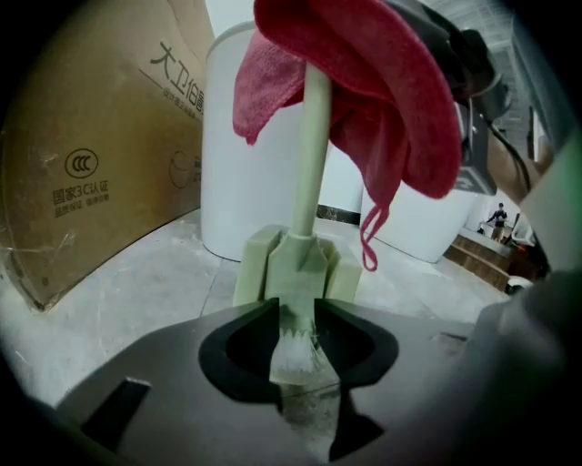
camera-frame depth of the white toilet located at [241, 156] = 180 millimetres
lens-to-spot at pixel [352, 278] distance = 113 millimetres
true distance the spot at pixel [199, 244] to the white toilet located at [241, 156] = 222 millimetres
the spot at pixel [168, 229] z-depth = 303 millimetres
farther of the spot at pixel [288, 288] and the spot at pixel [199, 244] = the spot at pixel [199, 244]
